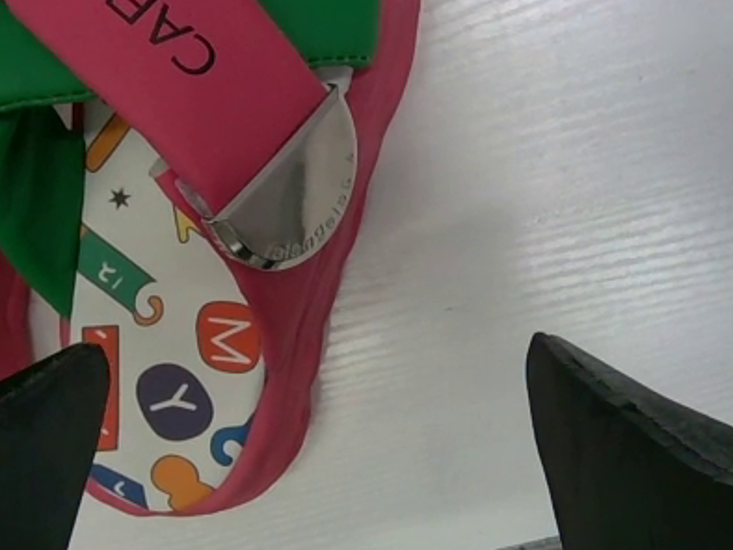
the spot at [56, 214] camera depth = 0.211 metres.
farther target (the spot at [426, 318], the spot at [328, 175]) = The spot at [426, 318].
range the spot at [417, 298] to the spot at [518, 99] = 0.074 metres.
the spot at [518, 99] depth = 0.237 metres.
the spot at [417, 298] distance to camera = 0.255 metres.
